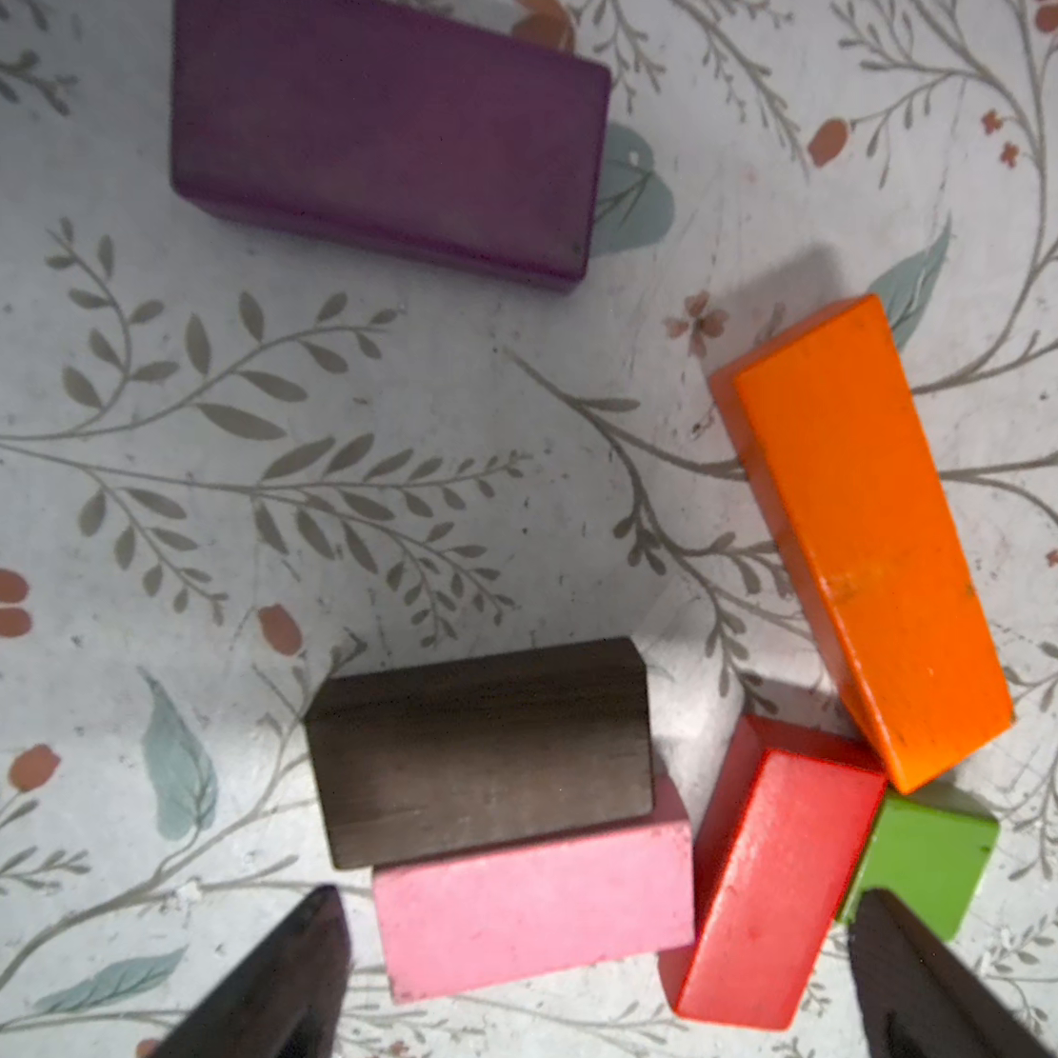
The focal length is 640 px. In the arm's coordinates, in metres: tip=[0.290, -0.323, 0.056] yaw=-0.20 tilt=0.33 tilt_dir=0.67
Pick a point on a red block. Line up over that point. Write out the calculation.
Red block: at (768, 877)
Going straight down, the gripper lands at: (574, 814)
Gap right in the image ~ 0.039 m
Gap up in the image ~ -0.018 m
Image right, in the arm's axes = (cos(yaw), sin(yaw)) = (cos(-0.20), sin(-0.20)) = (0.980, -0.199)
Image up, in the arm's axes = (-sin(yaw), cos(yaw)) = (0.199, 0.980)
Move = gap right * image right + gap up * image up = 0.039 * (0.980, -0.199) + (-0.018) * (0.199, 0.980) = (0.035, -0.025) m
New position = tip + move = (0.290, -0.323) + (0.035, -0.025) = (0.325, -0.348) m
Length of the move = sqrt(0.035**2 + (-0.025)**2) = 0.043 m
Lined up before moving (within 0.02 m)? 0.043 >= 0.02, so no
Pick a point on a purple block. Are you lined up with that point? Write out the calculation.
Purple block: at (382, 135)
Going straight down, the gripper lands at: (574, 814)
Gap right in the image ~ -0.027 m
Gap up in the image ~ 0.106 m
Image right, in the arm's axes = (cos(yaw), sin(yaw)) = (cos(-0.20), sin(-0.20)) = (0.980, -0.199)
Image up, in the arm's axes = (-sin(yaw), cos(yaw)) = (0.199, 0.980)
Move = gap right * image right + gap up * image up = -0.027 * (0.980, -0.199) + 0.106 * (0.199, 0.980) = (-0.005, 0.109) m
New position = tip + move = (0.290, -0.323) + (-0.005, 0.109) = (0.285, -0.214) m
Length of the move = sqrt((-0.005)**2 + 0.109**2) = 0.109 m
Lined up (within 0.02 m)? 0.109 >= 0.02, so no
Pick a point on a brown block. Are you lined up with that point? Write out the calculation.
Brown block: at (484, 749)
Going straight down, the gripper lands at: (574, 814)
Gap right in the image ~ -0.016 m
Gap up in the image ~ 0.014 m
Image right, in the arm's axes = (cos(yaw), sin(yaw)) = (cos(-0.20), sin(-0.20)) = (0.980, -0.199)
Image up, in the arm's axes = (-sin(yaw), cos(yaw)) = (0.199, 0.980)
Move = gap right * image right + gap up * image up = -0.016 * (0.980, -0.199) + 0.014 * (0.199, 0.980) = (-0.013, 0.017) m
New position = tip + move = (0.290, -0.323) + (-0.013, 0.017) = (0.277, -0.306) m
Length of the move = sqrt((-0.013)**2 + 0.017**2) = 0.021 m
Lined up (within 0.02 m)? 0.021 >= 0.02, so no
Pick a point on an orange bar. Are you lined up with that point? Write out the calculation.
Orange bar: at (869, 544)
Going straight down, the gripper lands at: (574, 814)
Gap right in the image ~ 0.055 m
Gap up in the image ~ 0.047 m
Image right, in the arm's axes = (cos(yaw), sin(yaw)) = (cos(-0.20), sin(-0.20)) = (0.980, -0.199)
Image up, in the arm's axes = (-sin(yaw), cos(yaw)) = (0.199, 0.980)
Move = gap right * image right + gap up * image up = 0.055 * (0.980, -0.199) + 0.047 * (0.199, 0.980) = (0.063, 0.035) m
New position = tip + move = (0.290, -0.323) + (0.063, 0.035) = (0.353, -0.288) m
Length of the move = sqrt(0.063**2 + 0.035**2) = 0.072 m
Lined up (within 0.02 m)? 0.072 >= 0.02, so no
